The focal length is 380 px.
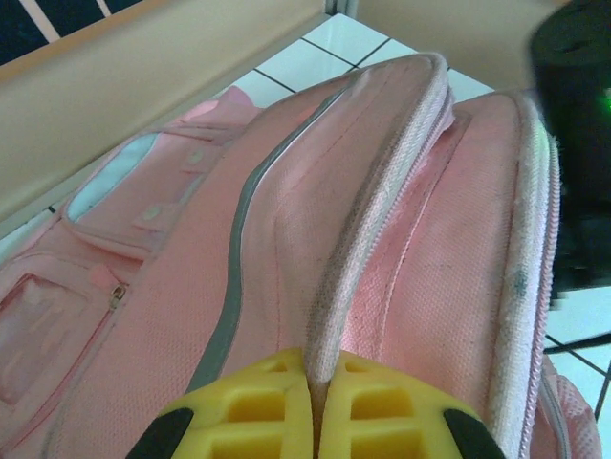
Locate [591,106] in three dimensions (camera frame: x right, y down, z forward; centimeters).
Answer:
(9.0, -3.9, 11.9)

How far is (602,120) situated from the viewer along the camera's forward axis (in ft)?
0.391

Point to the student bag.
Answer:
(287, 240)

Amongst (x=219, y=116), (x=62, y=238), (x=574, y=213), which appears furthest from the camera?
(x=219, y=116)

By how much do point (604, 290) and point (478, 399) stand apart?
379 mm

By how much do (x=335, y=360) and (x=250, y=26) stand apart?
0.529 m

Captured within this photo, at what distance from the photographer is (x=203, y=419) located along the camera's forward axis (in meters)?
0.061

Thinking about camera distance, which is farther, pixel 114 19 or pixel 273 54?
pixel 273 54

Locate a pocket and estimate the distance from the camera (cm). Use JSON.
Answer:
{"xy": [115, 183], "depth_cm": 38.3}

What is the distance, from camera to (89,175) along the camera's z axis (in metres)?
0.392

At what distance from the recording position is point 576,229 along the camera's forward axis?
0.517ft

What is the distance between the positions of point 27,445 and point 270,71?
46.0cm

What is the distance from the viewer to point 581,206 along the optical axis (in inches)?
5.92

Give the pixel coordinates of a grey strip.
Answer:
[235, 249]

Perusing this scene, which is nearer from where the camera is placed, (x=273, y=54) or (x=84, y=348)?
(x=84, y=348)

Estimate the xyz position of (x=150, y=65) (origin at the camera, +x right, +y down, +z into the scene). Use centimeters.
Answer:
(-17.3, -18.3, 41.8)

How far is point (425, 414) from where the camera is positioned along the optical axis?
6.2 cm

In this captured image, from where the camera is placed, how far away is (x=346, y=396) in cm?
6.9

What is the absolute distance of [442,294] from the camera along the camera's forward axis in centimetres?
9.9

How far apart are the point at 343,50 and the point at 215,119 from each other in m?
0.239
